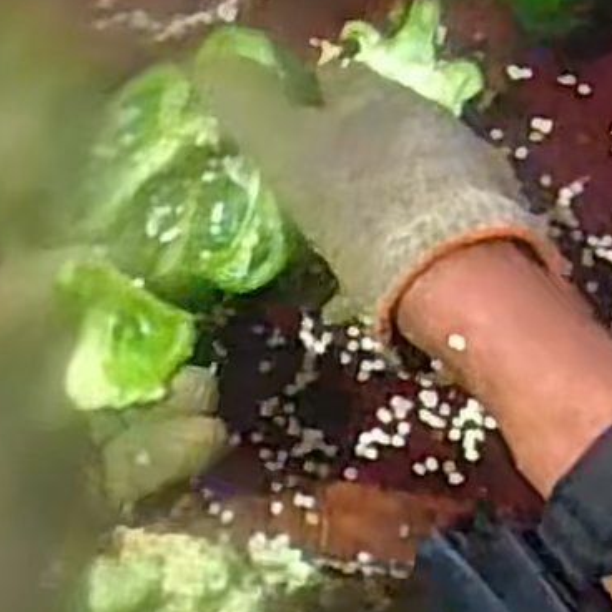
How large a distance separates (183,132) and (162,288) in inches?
2.32

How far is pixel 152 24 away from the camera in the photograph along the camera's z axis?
1.649 ft

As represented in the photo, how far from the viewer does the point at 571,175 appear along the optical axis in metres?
0.506

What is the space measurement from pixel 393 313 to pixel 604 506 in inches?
3.35

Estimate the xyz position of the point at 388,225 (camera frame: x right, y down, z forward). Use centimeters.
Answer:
(2.5, -2.5, 39.0)

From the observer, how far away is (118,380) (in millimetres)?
393

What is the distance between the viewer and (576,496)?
346 millimetres

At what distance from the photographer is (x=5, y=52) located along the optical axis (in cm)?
49.3

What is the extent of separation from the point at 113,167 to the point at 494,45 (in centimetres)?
17.4

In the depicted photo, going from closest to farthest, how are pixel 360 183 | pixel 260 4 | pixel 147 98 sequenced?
pixel 360 183
pixel 147 98
pixel 260 4

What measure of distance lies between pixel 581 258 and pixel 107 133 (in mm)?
190

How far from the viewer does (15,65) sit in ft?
1.608

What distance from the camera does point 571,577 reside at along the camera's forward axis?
13.77 inches

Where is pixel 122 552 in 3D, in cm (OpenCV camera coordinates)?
(-9.4, 12.6, 63.3)

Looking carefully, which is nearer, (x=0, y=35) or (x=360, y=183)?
(x=360, y=183)

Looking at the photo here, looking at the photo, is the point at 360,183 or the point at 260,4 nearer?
the point at 360,183

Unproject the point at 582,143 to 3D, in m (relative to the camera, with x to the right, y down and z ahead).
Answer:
(0.112, -0.066, 0.511)

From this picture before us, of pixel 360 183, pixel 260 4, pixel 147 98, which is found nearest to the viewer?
pixel 360 183

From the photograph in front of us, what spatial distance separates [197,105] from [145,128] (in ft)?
0.076

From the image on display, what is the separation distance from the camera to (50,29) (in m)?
0.500

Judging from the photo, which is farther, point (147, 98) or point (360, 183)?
point (147, 98)

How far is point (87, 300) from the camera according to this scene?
0.396 metres

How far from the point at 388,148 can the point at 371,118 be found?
0.016 m
